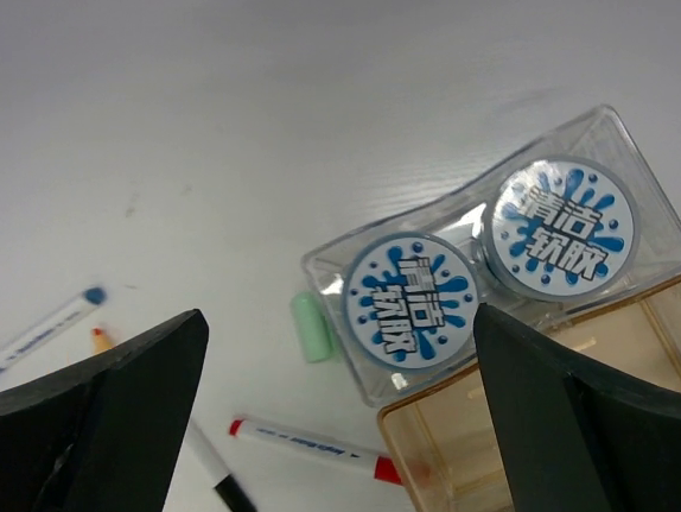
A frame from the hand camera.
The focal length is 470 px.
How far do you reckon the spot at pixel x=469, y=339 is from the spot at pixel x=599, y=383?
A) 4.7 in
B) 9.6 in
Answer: A
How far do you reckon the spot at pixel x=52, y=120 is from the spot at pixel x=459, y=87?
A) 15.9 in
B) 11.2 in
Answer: B
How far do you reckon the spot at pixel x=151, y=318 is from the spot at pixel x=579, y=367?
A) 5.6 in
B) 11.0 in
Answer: B
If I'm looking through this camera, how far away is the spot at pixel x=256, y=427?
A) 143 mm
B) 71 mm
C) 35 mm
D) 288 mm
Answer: D
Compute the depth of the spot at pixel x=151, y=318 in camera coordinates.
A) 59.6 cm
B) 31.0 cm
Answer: B
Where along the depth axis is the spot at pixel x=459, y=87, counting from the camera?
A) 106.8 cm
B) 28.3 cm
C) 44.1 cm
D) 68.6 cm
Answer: B
